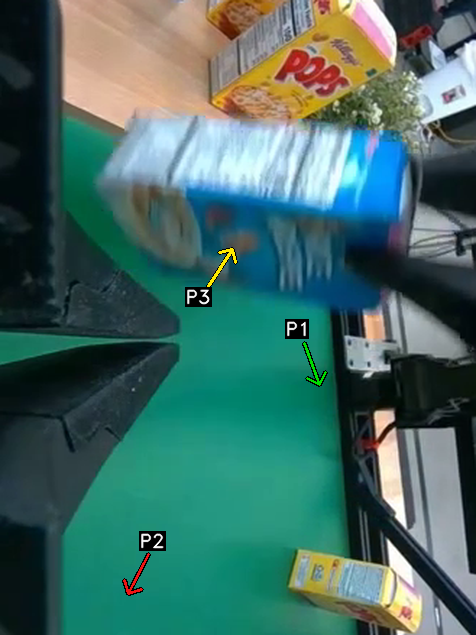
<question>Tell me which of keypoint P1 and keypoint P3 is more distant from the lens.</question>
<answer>keypoint P1</answer>
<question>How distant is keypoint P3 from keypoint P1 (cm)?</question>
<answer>48.7 centimeters</answer>
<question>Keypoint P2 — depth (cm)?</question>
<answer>40.3 centimeters</answer>
